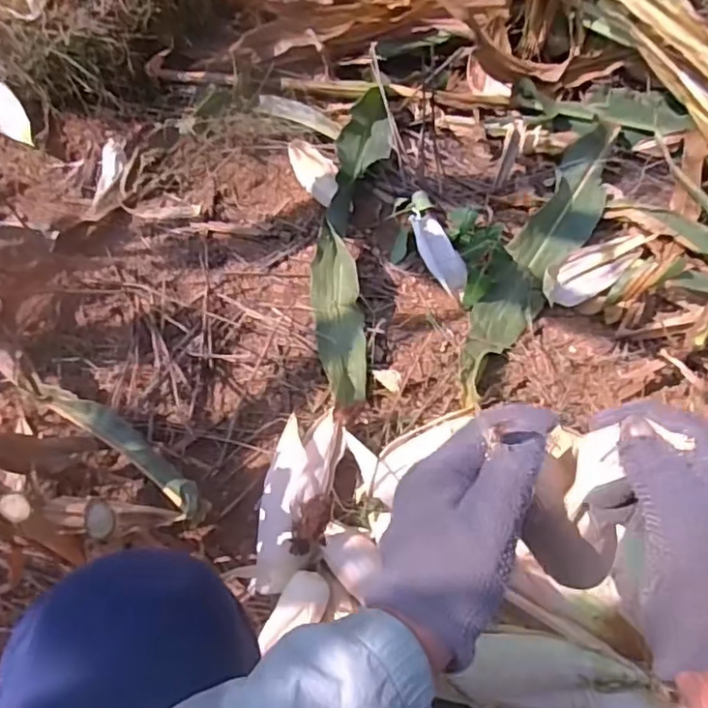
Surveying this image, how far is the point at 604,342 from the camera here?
96.0 centimetres

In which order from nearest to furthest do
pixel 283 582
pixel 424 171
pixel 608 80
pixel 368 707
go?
pixel 368 707, pixel 283 582, pixel 424 171, pixel 608 80

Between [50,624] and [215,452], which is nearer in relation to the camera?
[50,624]

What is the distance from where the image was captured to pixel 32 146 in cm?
107.2

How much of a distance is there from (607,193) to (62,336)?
0.90 m

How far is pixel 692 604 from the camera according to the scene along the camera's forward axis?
9.83 inches

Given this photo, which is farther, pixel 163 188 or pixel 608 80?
pixel 608 80

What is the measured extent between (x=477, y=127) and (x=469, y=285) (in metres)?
0.42

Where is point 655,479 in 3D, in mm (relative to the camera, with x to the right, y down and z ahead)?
(138, 57, 279)

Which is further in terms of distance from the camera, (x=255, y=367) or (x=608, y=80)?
(x=608, y=80)

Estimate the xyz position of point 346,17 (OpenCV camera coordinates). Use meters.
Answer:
(-0.015, -0.707, 1.282)

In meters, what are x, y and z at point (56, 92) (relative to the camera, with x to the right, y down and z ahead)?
(-0.518, -0.456, 1.061)

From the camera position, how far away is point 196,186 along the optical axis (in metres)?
1.06

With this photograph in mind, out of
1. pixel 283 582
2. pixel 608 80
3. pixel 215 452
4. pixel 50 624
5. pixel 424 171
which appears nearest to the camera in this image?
pixel 50 624

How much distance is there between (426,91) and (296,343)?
2.160 feet

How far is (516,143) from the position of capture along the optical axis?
42.70 inches

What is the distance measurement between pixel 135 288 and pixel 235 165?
30.5 centimetres

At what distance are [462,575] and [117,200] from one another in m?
0.95

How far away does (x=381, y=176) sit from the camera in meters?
1.04

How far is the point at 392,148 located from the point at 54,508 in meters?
0.82

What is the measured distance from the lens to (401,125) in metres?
1.18

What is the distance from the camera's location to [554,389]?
85.0cm

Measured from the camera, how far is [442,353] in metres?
0.88
